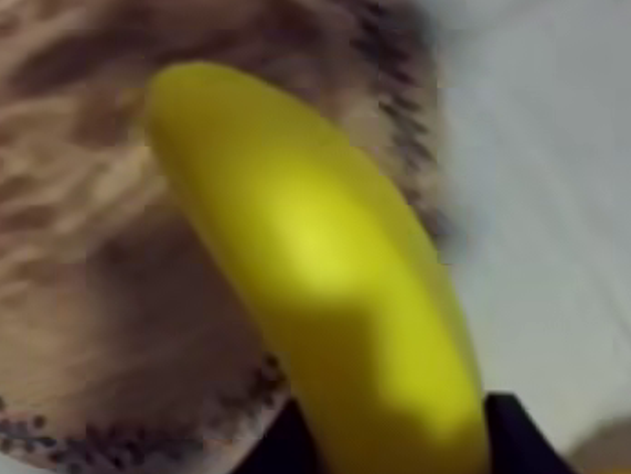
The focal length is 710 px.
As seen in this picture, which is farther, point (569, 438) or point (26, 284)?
point (569, 438)

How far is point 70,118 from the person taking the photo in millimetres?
320

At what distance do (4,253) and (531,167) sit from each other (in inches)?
10.39

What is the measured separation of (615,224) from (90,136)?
271 millimetres

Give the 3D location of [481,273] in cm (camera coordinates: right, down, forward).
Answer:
(8.3, 1.8, 34.7)

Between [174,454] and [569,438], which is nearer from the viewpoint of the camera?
[174,454]

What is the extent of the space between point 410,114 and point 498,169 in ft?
0.181

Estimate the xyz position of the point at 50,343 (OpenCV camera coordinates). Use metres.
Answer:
(-0.127, 0.049, 0.319)

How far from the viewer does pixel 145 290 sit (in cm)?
32.5

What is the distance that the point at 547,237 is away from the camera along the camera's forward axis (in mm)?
351

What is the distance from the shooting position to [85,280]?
0.322 m

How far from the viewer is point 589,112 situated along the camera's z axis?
13.87 inches

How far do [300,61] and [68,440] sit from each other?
210 mm

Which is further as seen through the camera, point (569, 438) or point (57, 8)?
point (569, 438)

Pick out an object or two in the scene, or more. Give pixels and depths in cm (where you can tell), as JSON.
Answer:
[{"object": "board", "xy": [13, 224], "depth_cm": 31.8}, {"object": "banana", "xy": [341, 315]}]

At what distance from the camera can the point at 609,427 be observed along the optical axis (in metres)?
0.360

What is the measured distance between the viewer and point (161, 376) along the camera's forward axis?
32.4 cm

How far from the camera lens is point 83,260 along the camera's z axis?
0.322 m
